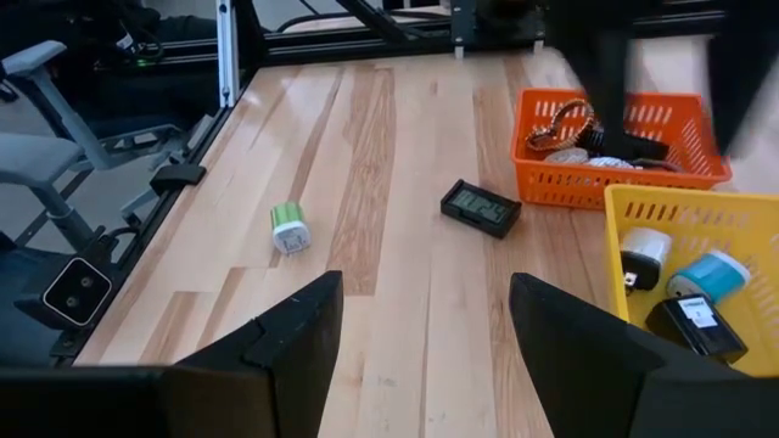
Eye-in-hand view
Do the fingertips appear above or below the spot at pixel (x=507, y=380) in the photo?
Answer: The fingertips appear above the spot at pixel (x=507, y=380) in the photo.
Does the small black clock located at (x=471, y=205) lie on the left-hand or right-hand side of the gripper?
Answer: I'm going with right.
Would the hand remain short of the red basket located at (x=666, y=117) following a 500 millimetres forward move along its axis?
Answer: no
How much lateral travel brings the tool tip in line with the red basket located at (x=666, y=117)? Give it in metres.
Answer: I'd say 0.235 metres right.
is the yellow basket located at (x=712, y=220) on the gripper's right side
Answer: yes
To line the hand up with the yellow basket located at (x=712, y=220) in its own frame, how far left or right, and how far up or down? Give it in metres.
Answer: Shift 0.218 metres right and 0.042 metres down.
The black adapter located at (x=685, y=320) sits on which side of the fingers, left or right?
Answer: Right, as far as I can tell.
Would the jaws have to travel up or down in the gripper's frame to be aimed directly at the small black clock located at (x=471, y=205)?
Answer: It's down.
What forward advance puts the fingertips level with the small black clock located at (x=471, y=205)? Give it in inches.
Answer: Estimated 9.3 inches.
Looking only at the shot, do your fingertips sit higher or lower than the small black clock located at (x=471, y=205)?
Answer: In the shot, the fingertips appear lower than the small black clock located at (x=471, y=205).
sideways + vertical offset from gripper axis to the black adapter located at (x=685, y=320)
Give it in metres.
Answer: Move the gripper 0.166 metres right and 0.083 metres down.
